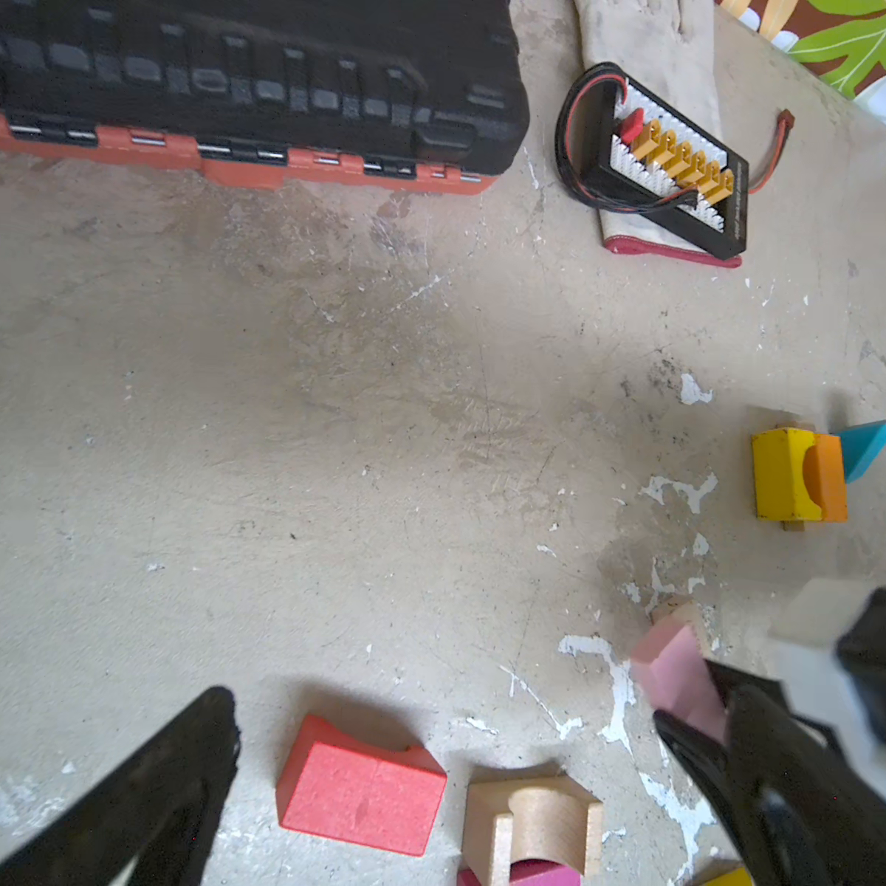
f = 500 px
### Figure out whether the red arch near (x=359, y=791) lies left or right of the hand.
Left.

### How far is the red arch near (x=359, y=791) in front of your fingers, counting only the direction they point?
5.6 cm.

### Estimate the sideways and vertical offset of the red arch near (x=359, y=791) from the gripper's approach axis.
4.6 cm left, 11.6 cm down.

